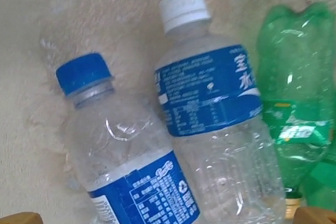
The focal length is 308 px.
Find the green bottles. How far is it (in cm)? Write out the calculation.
Pixel: (299, 105)
Edge pixels: (291, 215), (297, 12)
Span in the image = √((297 − 291)² + (215 − 12)²) = 203 px
Physical span ≈ 15.2 cm
Depth = focal length × physical span ÷ span in the image = 308 × 15.2 ÷ 203 = 23.1 cm
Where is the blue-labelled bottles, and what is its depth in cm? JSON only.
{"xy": [142, 184], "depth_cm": 16.5}
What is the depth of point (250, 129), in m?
0.190
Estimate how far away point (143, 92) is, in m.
0.226
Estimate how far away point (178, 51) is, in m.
0.189
